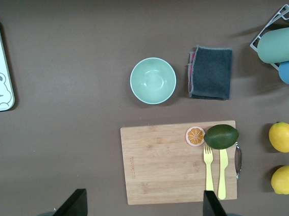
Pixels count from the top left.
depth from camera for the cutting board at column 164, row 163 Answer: 57.9 centimeters
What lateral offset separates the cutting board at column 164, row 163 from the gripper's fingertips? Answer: right by 2.7 centimeters
